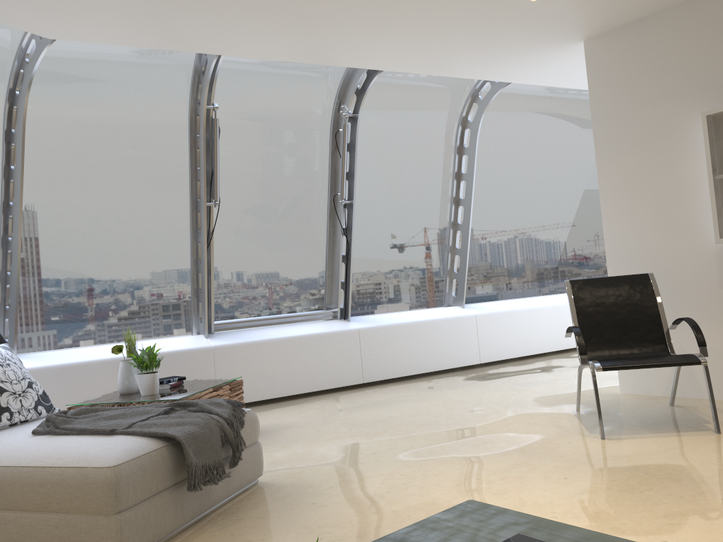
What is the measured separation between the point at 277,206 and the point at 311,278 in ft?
2.89

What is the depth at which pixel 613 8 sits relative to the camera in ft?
15.0

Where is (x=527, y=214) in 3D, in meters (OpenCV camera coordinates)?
(2.14, -0.73, 8.04)

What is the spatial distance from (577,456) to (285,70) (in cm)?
426

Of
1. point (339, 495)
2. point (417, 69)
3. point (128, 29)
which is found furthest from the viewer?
point (417, 69)

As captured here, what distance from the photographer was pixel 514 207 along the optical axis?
7909 millimetres

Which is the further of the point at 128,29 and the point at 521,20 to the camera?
the point at 521,20

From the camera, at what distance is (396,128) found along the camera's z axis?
270 inches

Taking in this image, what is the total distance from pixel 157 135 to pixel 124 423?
137 inches

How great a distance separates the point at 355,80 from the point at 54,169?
112 inches

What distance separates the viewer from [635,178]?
193 inches

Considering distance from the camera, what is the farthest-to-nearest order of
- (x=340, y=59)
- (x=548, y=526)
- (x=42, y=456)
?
(x=340, y=59)
(x=42, y=456)
(x=548, y=526)

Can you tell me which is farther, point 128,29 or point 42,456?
point 128,29

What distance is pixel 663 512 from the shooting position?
8.39ft

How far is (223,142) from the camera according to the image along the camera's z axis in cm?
603

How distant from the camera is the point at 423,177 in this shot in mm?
7179

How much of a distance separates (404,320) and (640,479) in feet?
13.3

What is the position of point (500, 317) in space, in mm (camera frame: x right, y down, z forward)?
(1660, 559, 7453)

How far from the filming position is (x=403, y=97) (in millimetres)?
6685

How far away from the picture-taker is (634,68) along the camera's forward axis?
4.85 m

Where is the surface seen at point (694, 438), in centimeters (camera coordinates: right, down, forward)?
(190, 96, 358)

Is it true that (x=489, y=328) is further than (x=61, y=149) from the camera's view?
Yes

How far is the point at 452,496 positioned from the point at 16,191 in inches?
168
